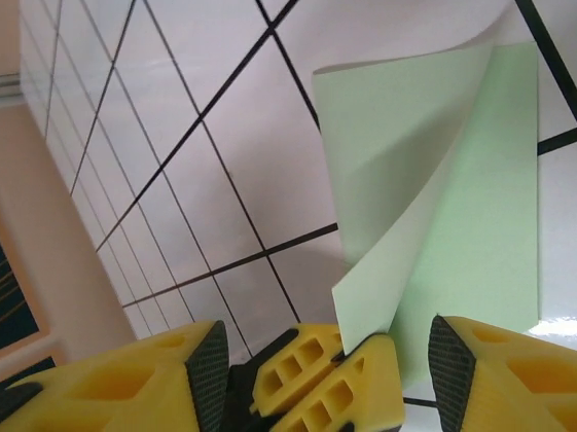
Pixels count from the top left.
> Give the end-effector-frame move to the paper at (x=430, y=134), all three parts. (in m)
In gripper coordinates, the offset from the fingertips to the paper at (x=430, y=134) is 0.039 meters to the right, 0.023 meters up and 0.078 meters forward.
